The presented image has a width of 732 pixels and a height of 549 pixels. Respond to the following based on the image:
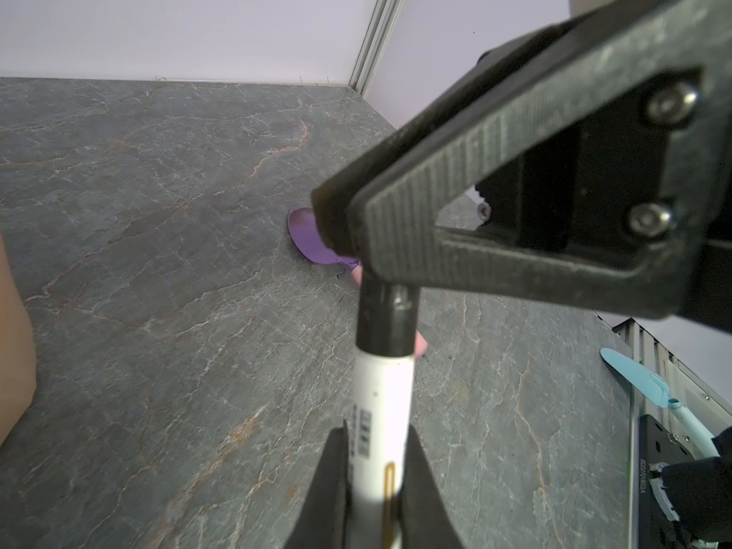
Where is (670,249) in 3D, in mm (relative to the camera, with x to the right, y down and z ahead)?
(65, -5, 66)

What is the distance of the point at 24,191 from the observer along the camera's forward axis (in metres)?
0.25

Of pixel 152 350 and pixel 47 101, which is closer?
pixel 152 350

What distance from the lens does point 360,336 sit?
6.2cm

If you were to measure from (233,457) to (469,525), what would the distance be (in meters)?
0.18

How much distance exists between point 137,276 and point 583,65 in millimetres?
294

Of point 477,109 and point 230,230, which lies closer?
point 477,109

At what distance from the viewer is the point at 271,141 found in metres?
0.42

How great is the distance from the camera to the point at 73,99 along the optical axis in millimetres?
321

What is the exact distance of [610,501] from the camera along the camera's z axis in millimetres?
311

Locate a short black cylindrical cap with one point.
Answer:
(386, 323)

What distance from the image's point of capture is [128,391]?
20.1cm

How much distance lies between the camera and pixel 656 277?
0.07 metres

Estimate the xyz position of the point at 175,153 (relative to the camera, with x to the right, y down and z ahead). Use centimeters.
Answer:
(-21.0, -12.5, 33.7)

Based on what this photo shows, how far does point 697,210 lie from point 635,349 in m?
0.60

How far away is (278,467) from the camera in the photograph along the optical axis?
21.1cm

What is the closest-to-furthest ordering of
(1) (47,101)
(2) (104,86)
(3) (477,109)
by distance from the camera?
(3) (477,109)
(1) (47,101)
(2) (104,86)

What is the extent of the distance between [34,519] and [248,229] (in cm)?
23.1
